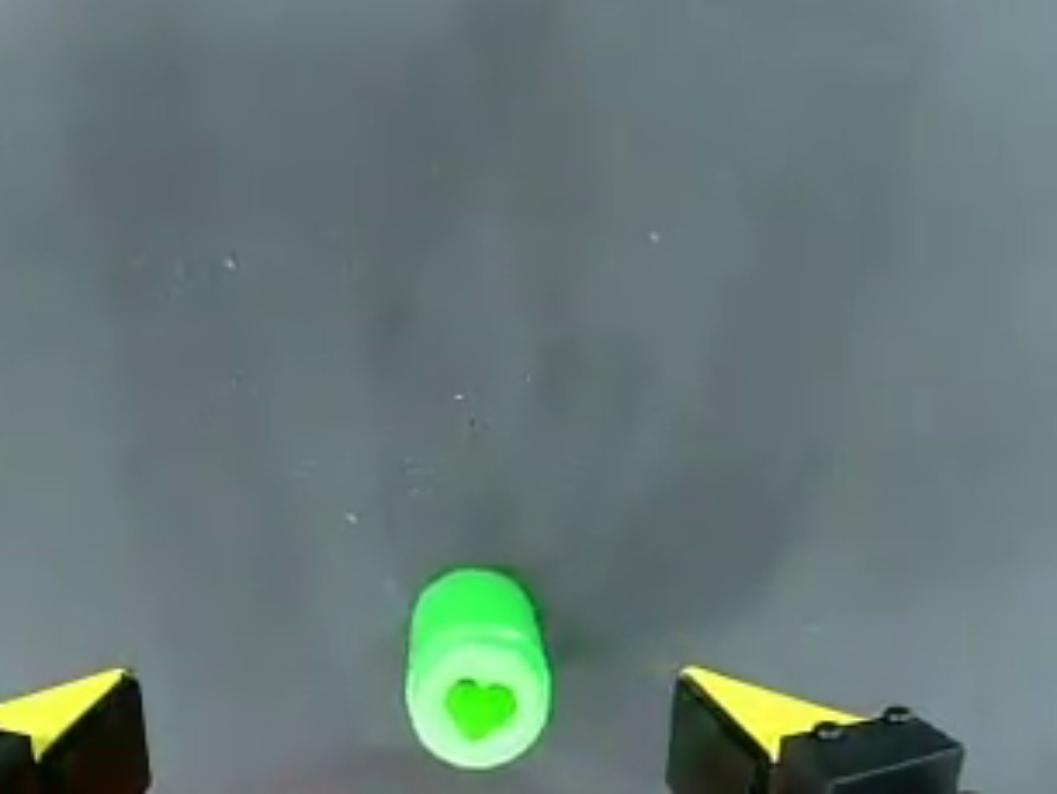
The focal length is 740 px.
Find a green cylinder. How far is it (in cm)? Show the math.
Pixel: (479, 674)
Edges: (407, 669), (549, 669)
Span in pixels = 549 - 407 = 142 px
Real span ≈ 2.3 cm
Depth = focal length * real span / span in pixels = 740 * 2.3 / 142 = 12.0 cm
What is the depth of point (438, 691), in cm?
11.0
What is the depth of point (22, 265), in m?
0.169
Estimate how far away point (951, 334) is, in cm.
15.8
